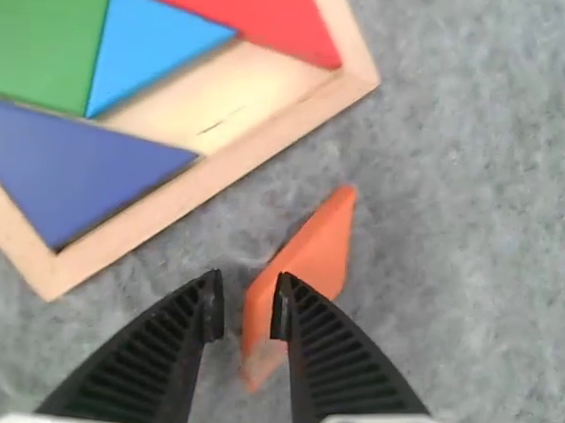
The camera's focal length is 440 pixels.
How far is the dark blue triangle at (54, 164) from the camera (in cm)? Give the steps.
Actual size ≈ 3.1 cm
Edge pixels: (37, 230), (67, 119)
Apparent size = √((67 − 37)² + (230 − 119)²) = 115 px
Depth = focal length × actual size / apparent size = 440 × 3.1 / 115 = 11.9 cm
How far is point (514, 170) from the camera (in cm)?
18.0
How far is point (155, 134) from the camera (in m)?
0.133
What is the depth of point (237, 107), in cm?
13.9
